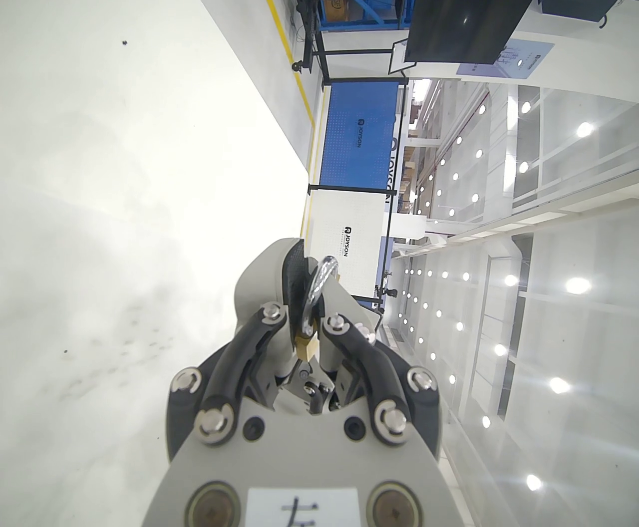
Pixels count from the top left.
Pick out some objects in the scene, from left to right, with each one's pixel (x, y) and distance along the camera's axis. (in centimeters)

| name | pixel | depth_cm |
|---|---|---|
| white partition panel | [346, 226] | 317.6 |
| blue partition panel | [361, 119] | 311.7 |
| black monitor | [468, 31] | 172.2 |
| ceiling light | [533, 483] | 339.6 |
| ceiling light | [558, 385] | 330.1 |

